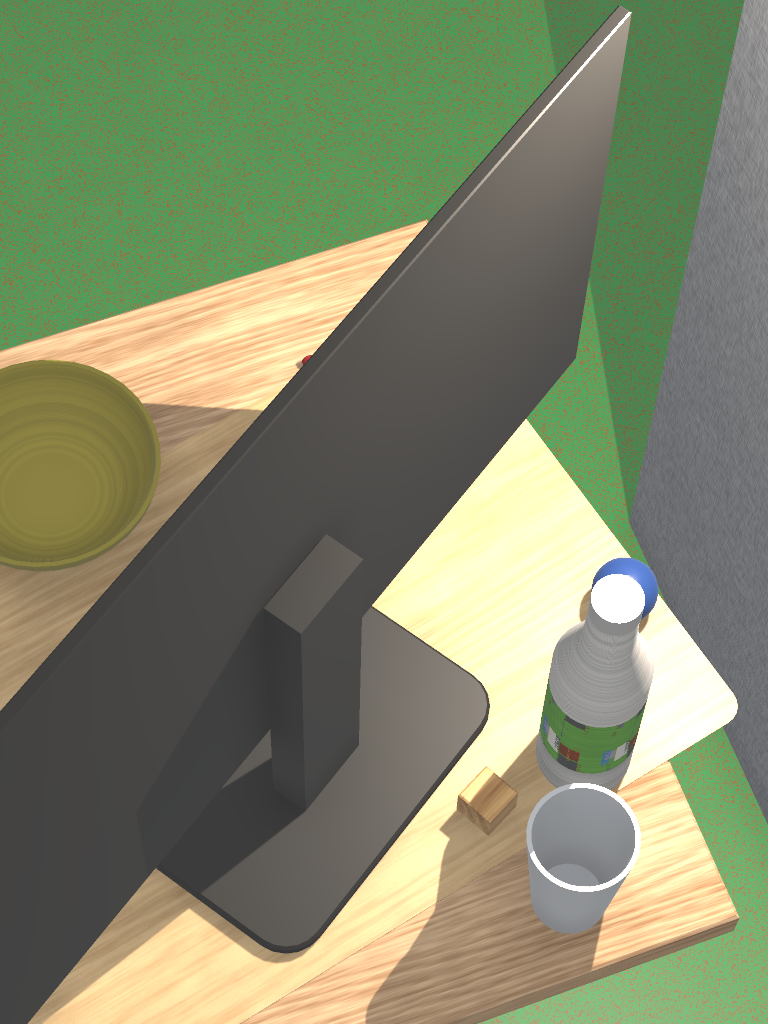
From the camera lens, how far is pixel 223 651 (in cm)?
143.1

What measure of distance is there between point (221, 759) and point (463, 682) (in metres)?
0.224

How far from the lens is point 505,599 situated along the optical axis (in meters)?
1.756

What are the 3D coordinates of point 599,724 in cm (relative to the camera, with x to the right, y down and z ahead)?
(12.6, 12.4, 158.9)

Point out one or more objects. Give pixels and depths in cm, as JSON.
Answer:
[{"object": "bottle", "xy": [597, 690], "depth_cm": 156.1}, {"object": "monitor", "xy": [289, 589], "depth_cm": 144.8}]

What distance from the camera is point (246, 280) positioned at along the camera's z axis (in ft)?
6.106

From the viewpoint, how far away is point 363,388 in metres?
1.377

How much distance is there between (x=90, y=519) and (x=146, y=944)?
0.290m

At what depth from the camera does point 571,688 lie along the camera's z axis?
1.570 meters

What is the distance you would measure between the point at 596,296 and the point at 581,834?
106.8cm

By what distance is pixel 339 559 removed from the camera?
4.779 ft

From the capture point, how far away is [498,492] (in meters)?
1.791

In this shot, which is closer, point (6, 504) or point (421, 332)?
point (421, 332)

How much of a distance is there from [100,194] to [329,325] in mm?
873

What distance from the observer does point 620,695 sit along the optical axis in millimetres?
1565

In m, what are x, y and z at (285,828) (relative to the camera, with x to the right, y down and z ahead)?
(-0.061, 0.195, 1.673)

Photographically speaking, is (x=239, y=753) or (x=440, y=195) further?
(x=440, y=195)
